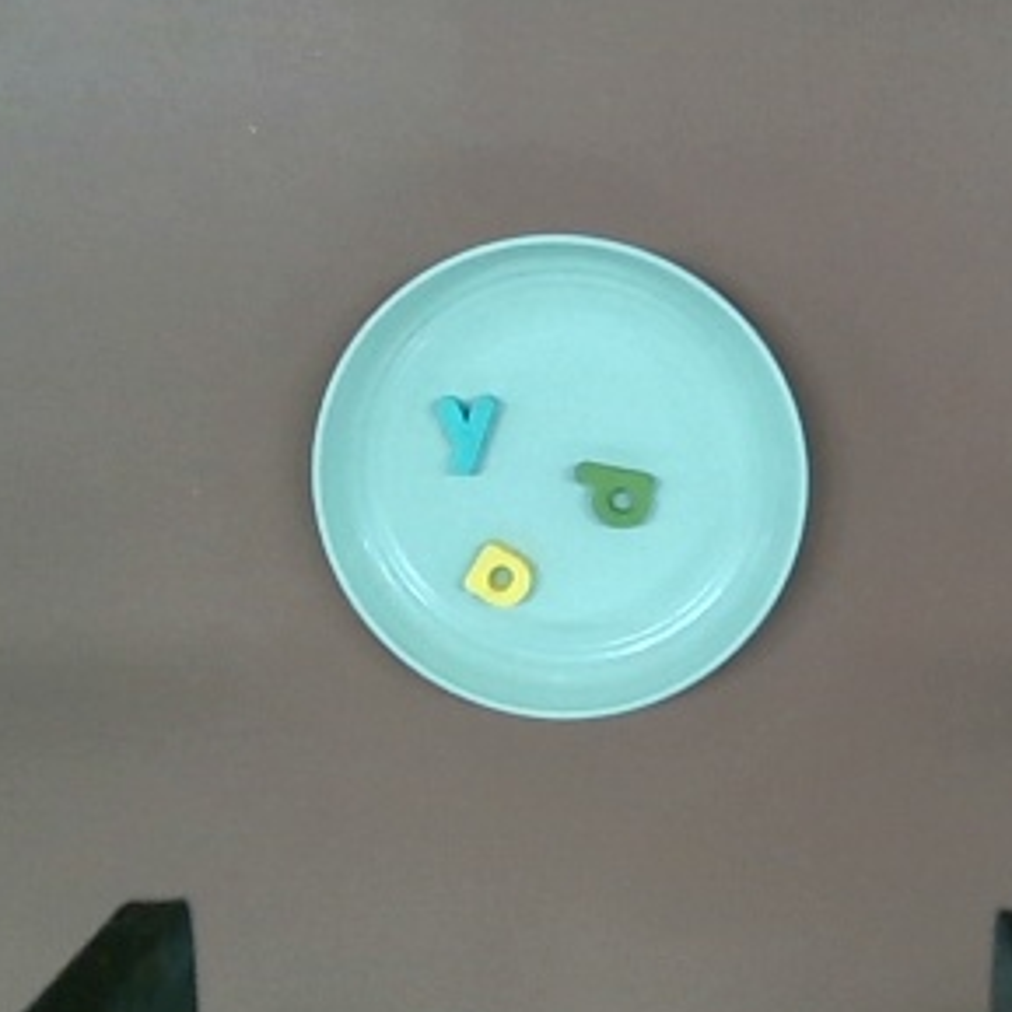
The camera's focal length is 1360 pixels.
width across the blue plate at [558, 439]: 199 mm
